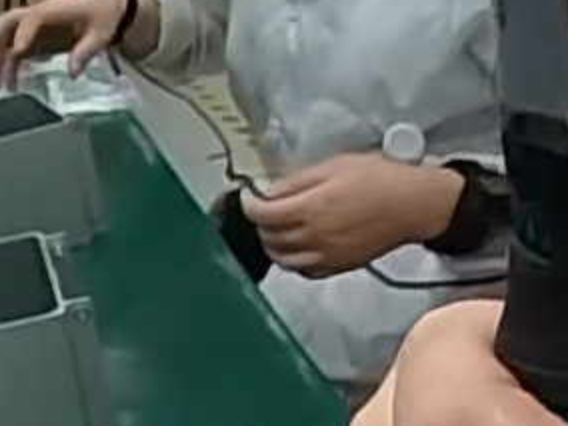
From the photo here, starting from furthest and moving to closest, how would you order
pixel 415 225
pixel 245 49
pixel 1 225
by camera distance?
pixel 245 49, pixel 1 225, pixel 415 225

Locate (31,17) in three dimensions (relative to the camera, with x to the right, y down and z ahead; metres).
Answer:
(-0.215, -0.167, 1.036)

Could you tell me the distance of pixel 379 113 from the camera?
1011mm

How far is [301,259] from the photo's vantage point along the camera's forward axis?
90.8cm

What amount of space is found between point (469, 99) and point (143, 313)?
1.097ft

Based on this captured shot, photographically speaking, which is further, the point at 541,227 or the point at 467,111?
the point at 467,111

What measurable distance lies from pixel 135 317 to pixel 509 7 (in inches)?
27.24

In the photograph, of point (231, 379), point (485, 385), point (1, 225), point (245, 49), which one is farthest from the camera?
point (245, 49)

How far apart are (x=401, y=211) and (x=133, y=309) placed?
202 mm

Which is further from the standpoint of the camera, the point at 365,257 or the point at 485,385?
the point at 365,257

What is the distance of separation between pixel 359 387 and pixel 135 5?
455 mm

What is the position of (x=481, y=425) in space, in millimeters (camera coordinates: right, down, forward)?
(26, 28, 164)

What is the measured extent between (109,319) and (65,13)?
1.236 ft

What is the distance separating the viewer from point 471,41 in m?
0.987

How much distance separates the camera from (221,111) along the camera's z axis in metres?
1.399

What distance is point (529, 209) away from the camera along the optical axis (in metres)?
0.169

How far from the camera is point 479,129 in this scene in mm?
1037

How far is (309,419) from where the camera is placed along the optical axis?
67.5cm

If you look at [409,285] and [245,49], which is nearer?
[409,285]

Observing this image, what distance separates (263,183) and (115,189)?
0.211m

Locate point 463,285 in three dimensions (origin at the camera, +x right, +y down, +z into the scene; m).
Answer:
(0.142, 0.058, 1.005)

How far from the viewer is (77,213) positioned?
3.242 ft

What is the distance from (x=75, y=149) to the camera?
0.963 m
